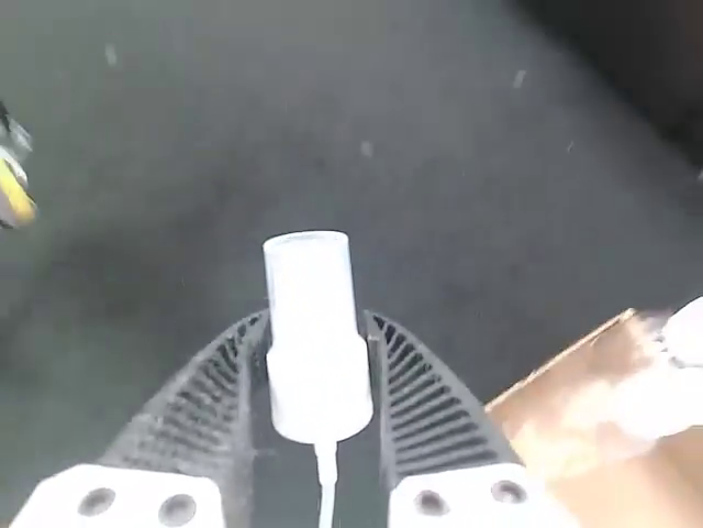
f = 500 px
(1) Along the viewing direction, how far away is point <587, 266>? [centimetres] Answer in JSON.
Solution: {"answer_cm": 35.0}
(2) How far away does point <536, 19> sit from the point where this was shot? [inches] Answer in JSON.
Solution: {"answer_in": 18.9}
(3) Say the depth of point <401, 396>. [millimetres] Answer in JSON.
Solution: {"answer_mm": 100}
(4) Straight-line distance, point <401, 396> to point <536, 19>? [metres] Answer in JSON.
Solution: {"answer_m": 0.492}
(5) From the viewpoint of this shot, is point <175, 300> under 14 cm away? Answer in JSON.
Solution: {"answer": false}
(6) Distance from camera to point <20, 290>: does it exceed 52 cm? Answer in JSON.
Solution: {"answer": false}
